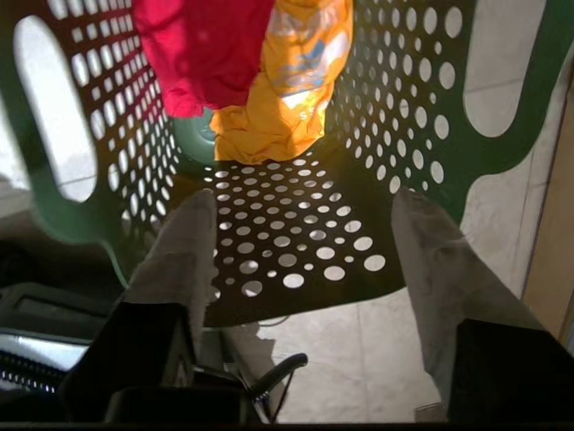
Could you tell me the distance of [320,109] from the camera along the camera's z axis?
56.8cm

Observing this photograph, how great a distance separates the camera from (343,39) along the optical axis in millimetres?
518

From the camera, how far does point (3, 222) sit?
71.3 centimetres

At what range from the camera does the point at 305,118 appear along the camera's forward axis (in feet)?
1.848

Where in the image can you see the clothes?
(247, 66)
